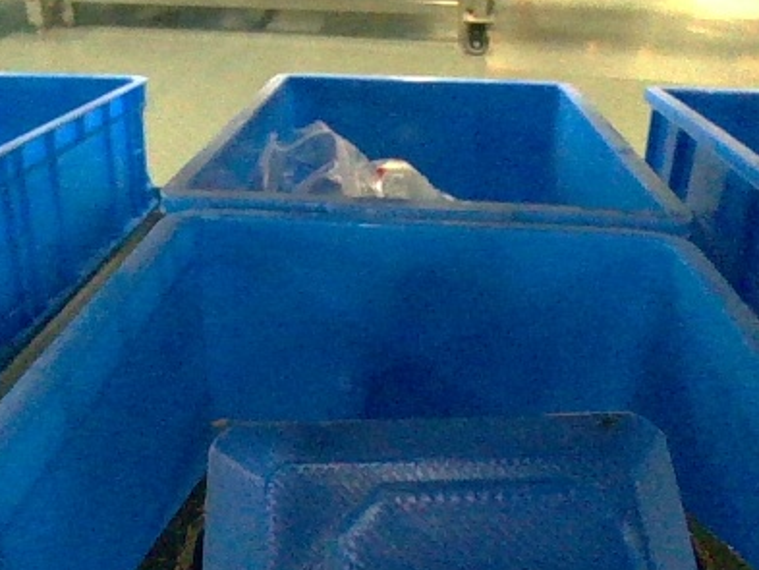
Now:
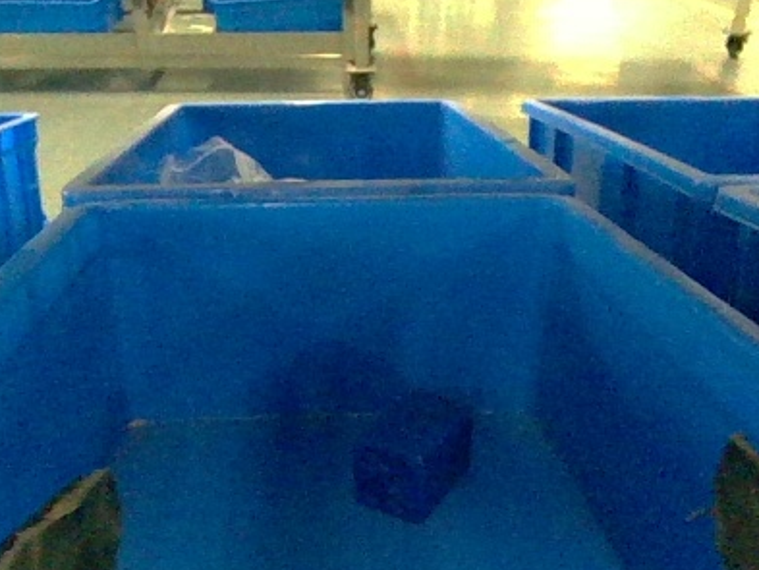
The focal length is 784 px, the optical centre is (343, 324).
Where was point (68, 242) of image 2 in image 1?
[162, 259]
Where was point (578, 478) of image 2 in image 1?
hidden
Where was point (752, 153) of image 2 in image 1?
out of view
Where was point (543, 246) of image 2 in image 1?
[648, 288]
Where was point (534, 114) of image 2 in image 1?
[656, 106]
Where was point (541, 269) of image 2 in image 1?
[644, 312]
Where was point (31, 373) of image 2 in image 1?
[120, 401]
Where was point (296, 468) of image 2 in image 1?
hidden
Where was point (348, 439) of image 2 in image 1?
hidden
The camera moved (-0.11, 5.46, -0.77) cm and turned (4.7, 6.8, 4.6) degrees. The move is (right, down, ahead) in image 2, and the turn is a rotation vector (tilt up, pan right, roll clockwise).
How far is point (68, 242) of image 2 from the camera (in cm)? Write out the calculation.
Match in image 1: (162, 259)
Lens distortion: small
Corrected for the turn = (162, 259) rotated by (-4.7, -6.8, -4.6) degrees = (59, 341)
Parallax in y = 341 - 242 = 99 px
Pixels from centre = 341 - 324 = 17 px
Depth = (focal length × move down - pixels from centre × move ahead) / parallax = (784 × 5.46 - 17 × (-0.77)) / 99 = (4280.64 - (-13.09)) / 99 = 4293.73 / 99 = 43.4 cm
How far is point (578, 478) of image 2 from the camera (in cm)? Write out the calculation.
Match in image 1: hidden, so can't triangulate
Depth ≈ 45.6 cm
